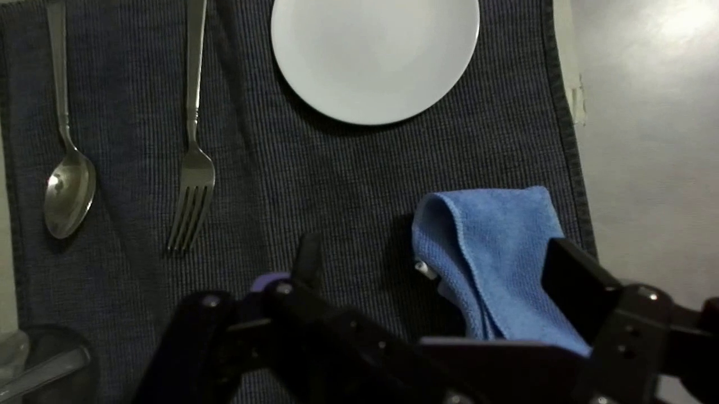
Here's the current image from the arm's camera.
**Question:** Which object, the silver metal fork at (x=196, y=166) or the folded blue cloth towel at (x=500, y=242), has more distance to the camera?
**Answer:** The silver metal fork.

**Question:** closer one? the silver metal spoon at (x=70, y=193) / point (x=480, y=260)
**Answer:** Point (x=480, y=260).

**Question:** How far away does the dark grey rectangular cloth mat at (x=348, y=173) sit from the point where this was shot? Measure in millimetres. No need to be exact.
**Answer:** About 290 mm.

